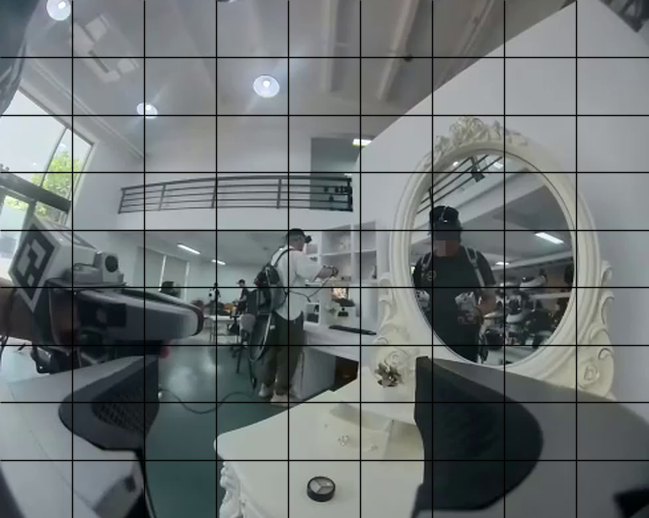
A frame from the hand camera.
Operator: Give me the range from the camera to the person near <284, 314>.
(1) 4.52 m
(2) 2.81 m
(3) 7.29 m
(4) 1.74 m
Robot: 4
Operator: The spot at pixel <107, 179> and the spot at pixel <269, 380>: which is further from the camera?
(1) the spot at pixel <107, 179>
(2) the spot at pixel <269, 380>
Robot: 1
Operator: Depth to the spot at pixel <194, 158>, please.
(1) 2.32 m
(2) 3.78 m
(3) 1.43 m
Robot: 2
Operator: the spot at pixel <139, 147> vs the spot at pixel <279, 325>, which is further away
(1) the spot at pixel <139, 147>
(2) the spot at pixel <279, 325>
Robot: 1
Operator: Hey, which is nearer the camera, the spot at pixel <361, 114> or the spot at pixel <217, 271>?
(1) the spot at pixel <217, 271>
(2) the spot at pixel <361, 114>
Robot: 2
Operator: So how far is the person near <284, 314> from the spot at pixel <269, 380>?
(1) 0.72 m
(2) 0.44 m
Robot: 1
